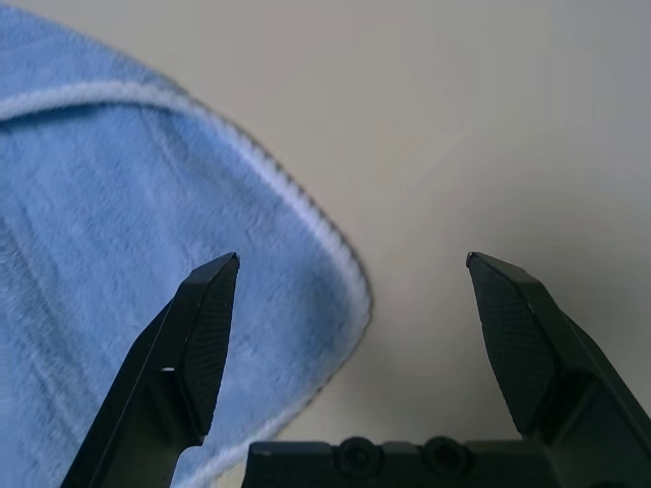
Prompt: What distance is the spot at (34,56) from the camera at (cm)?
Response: roughly 20.9 cm

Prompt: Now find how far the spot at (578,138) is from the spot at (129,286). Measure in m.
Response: roughly 0.229 m

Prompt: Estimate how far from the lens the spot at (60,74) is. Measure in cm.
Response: roughly 20.6 cm

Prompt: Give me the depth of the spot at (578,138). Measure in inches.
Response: roughly 7.4 in

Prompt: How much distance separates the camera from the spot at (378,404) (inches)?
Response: roughly 7.7 in

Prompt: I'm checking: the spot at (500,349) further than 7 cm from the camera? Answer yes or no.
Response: yes

